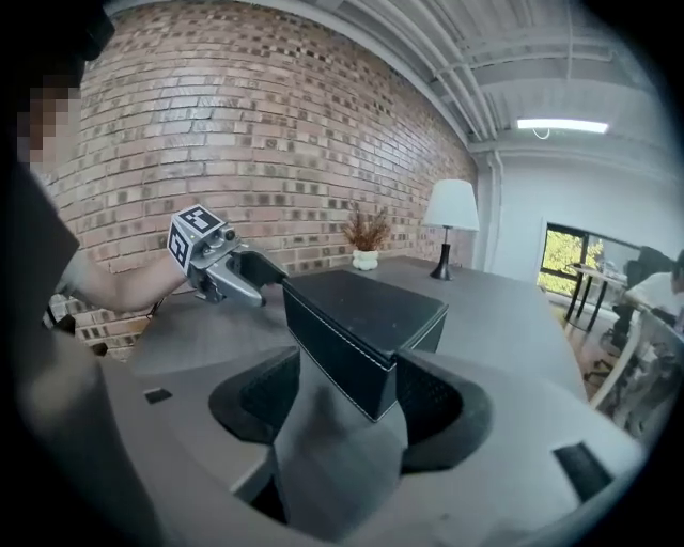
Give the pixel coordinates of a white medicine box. Not in view
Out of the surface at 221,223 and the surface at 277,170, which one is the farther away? The surface at 277,170
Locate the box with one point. 364,309
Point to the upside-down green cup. No upside-down green cup in this image
